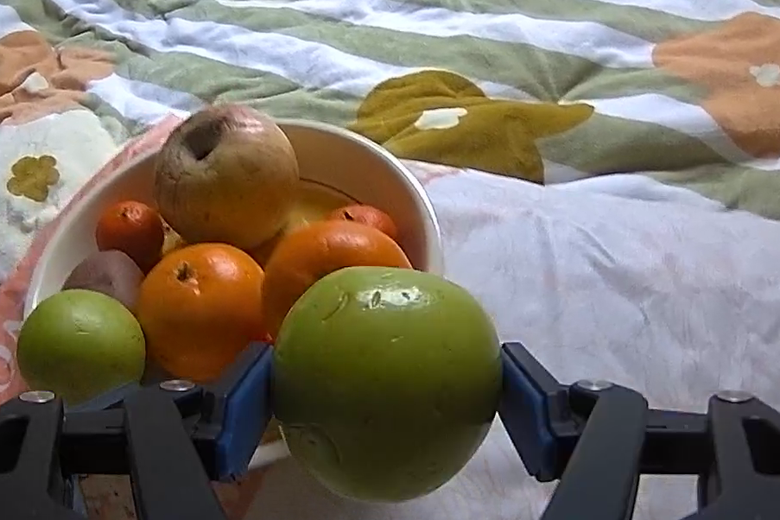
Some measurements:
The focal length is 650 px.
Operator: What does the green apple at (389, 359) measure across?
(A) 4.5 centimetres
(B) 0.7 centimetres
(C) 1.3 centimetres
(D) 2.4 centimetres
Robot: A
